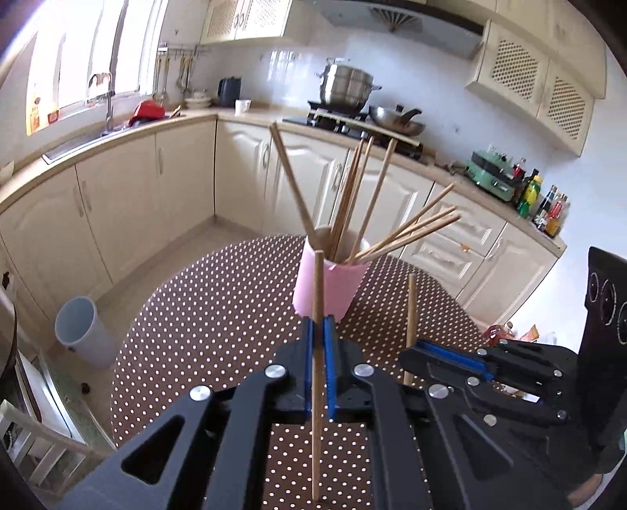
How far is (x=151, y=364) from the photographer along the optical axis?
237mm

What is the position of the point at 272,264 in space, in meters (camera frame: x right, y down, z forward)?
(-0.077, 0.006, 0.430)

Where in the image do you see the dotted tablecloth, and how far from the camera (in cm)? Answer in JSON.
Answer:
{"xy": [196, 314], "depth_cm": 31.6}

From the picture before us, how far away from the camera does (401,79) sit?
1.20 m

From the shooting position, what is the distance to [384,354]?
0.33 metres

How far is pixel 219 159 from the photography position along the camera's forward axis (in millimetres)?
1421

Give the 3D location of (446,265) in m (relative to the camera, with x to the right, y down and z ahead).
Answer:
(0.710, 0.022, 1.180)

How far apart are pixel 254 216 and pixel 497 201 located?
1483mm

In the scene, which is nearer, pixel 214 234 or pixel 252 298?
pixel 252 298

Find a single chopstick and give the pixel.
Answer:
[317, 353]

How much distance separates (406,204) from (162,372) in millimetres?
1128

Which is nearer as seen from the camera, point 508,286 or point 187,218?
point 508,286

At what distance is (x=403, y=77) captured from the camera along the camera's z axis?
46.71 inches

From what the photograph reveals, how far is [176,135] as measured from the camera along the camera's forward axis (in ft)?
3.40

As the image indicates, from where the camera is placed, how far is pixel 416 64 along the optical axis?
3.603 ft

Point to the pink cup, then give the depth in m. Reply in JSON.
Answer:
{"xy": [330, 285], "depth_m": 0.287}

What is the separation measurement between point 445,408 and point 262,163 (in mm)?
1445

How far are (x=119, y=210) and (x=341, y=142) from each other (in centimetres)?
115.7

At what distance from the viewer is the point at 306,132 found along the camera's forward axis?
107.8 centimetres
